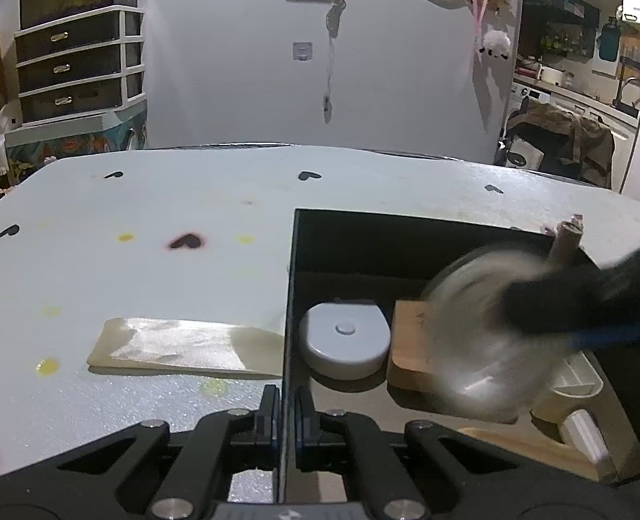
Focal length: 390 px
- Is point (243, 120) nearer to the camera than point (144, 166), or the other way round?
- point (144, 166)
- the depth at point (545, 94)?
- 2.274 meters
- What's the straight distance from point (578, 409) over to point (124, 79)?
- 1.080 meters
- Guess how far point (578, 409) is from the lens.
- 0.173 meters
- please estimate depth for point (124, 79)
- 0.848 meters
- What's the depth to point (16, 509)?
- 0.043 meters
